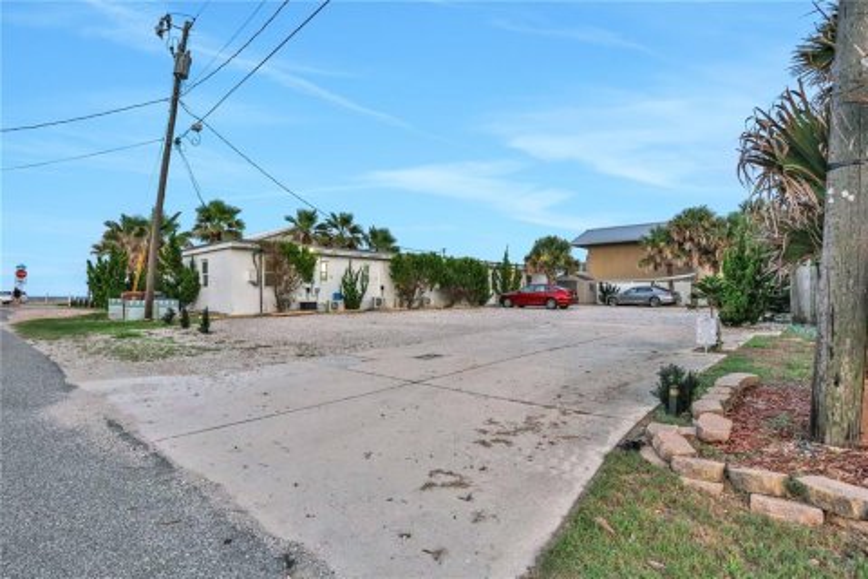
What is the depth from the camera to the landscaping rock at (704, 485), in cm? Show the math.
Edges: (679, 479), (724, 487)
True size parallel to the image plane ≈ 29.7 cm
Size in pixels = sqrt((724 - 679)^2 + (487 - 479)^2) = 46 px
Focal length ≈ 560 px
Depth = focal length * true size / size in pixels = 560 * 29.7 / 46 = 361.6 cm
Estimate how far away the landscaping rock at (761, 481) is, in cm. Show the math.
Edges: (727, 477), (787, 486)
True size parallel to the image plane ≈ 37.6 cm
Size in pixels = sqrt((787 - 727)^2 + (486 - 477)^2) = 61 px
Depth = focal length * true size / size in pixels = 560 * 37.6 / 61 = 345.2 cm
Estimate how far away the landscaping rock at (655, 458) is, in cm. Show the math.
Edges: (642, 446), (664, 468)
True size parallel to the image plane ≈ 24.2 cm
Size in pixels = sqrt((664 - 642)^2 + (468 - 446)^2) = 31 px
Depth = focal length * true size / size in pixels = 560 * 24.2 / 31 = 437.2 cm
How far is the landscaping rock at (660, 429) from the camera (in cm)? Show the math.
Edges: (644, 433), (678, 426)
True size parallel to the image plane ≈ 29.3 cm
Size in pixels = sqrt((678 - 644)^2 + (433 - 426)^2) = 35 px
Depth = focal length * true size / size in pixels = 560 * 29.3 / 35 = 468.8 cm
